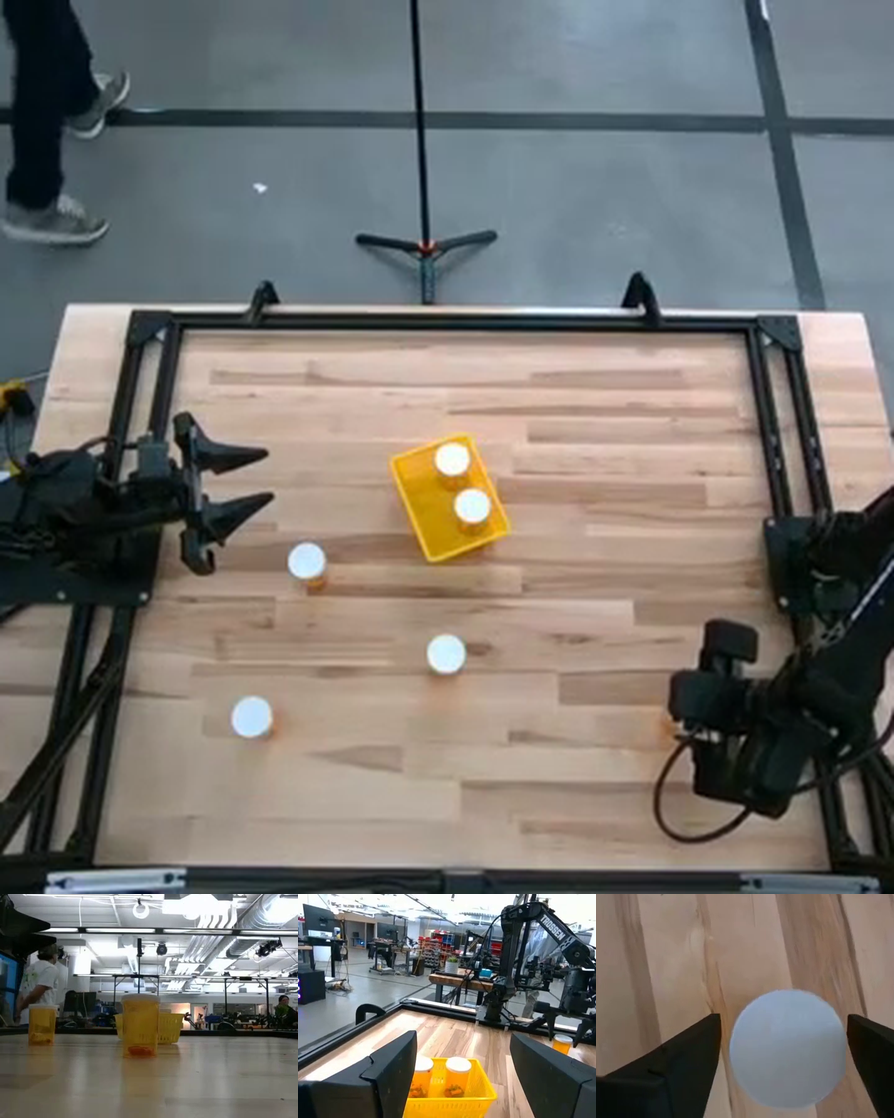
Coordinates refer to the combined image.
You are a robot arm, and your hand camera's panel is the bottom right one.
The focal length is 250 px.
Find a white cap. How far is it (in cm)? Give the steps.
Location: (787, 1049)
Endpoints: (729, 1048), (845, 1048)
Apparent size = 845 − 729 = 116 px
Physical size ≈ 4.4 cm
Distance from the camera = focal length × physical size ÷ apparent size = 250 × 4.4 ÷ 116 = 9.5 cm
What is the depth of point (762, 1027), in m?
0.10
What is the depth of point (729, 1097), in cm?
15.4
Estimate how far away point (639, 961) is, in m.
0.15
